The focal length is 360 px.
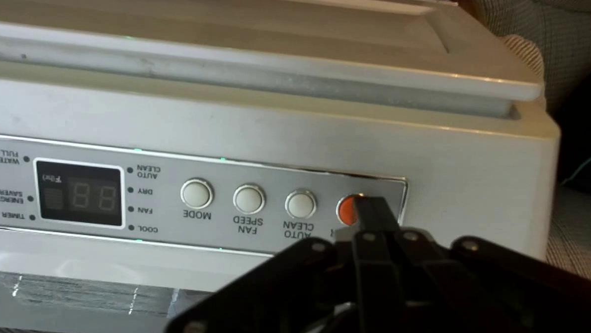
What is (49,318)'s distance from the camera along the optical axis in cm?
27.6

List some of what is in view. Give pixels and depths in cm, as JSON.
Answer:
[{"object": "air conditioner", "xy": [264, 136], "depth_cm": 17.2}, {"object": "orange button", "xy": [346, 209], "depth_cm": 18.0}]

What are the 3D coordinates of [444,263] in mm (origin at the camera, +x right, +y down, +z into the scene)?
(42, 28, 102)

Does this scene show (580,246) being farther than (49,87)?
Yes

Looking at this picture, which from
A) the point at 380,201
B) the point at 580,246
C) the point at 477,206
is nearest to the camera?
the point at 380,201

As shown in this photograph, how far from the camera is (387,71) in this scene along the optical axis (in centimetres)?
17.0

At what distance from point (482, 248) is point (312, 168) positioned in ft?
0.275

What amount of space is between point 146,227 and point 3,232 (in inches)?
2.87

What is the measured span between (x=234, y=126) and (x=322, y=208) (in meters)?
0.058

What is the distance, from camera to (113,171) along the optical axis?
179 millimetres

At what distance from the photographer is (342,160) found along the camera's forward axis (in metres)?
0.175

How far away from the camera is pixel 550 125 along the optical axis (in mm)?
181

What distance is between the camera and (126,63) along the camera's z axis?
0.181m

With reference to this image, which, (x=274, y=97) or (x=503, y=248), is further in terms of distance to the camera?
(x=274, y=97)

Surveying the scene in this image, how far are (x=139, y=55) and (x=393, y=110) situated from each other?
12.4cm

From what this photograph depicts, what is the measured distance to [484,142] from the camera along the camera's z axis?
171 millimetres

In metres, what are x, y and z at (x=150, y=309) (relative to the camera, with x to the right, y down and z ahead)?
(-0.099, 0.098, 0.252)

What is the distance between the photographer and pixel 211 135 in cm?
17.3
